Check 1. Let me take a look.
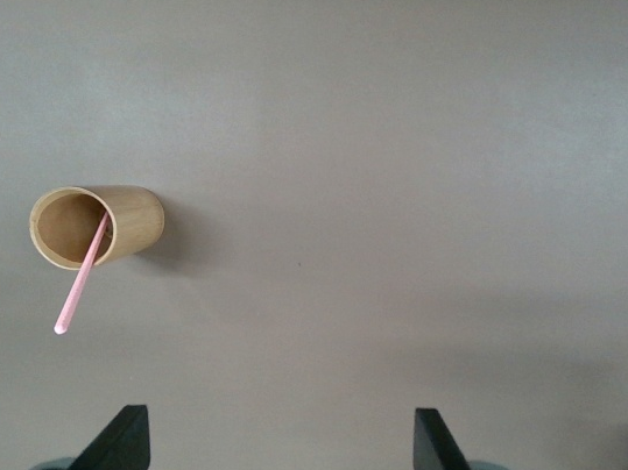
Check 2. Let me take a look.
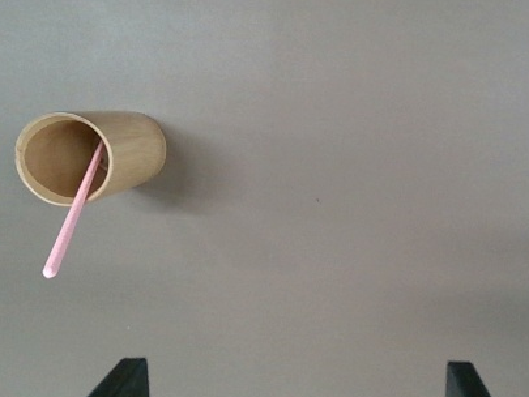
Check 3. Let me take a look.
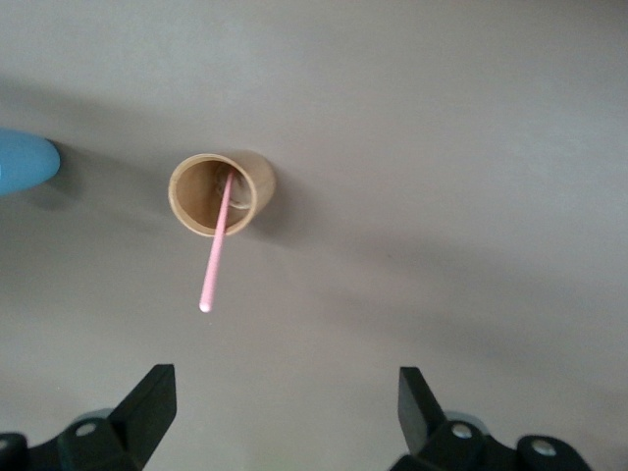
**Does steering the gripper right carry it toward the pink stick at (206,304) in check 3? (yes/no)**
No

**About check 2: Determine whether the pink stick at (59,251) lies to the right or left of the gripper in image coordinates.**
left

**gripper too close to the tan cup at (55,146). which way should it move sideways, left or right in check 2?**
right

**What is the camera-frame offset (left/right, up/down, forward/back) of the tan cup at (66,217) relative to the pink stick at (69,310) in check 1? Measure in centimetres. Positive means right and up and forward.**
(-5.8, +8.4, +9.9)

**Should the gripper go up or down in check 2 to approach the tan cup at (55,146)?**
up

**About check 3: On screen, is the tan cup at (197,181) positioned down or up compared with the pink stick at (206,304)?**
up

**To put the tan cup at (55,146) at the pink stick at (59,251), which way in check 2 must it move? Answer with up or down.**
down

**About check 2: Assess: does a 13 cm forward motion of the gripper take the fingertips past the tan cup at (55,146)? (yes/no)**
No

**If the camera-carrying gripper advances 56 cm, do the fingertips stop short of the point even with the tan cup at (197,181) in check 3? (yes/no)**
No

